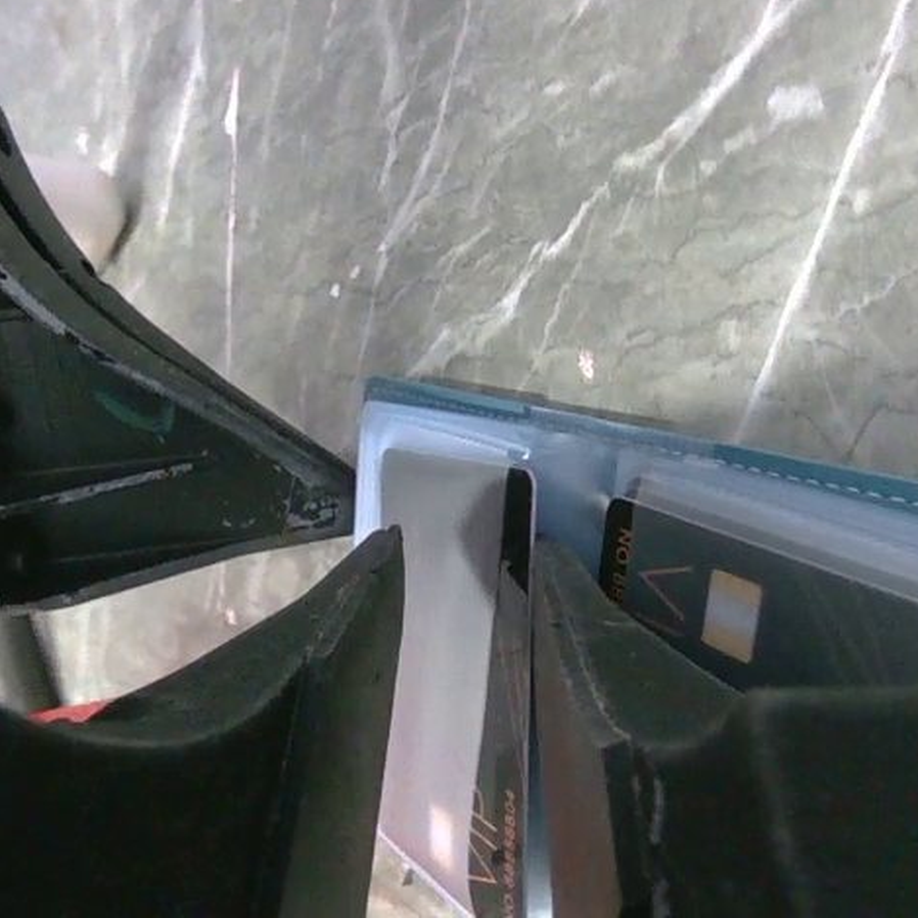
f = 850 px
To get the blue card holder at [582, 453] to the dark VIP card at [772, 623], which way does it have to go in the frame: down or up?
down
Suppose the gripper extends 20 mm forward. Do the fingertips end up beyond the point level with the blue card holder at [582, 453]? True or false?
true
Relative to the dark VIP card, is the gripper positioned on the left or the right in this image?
left
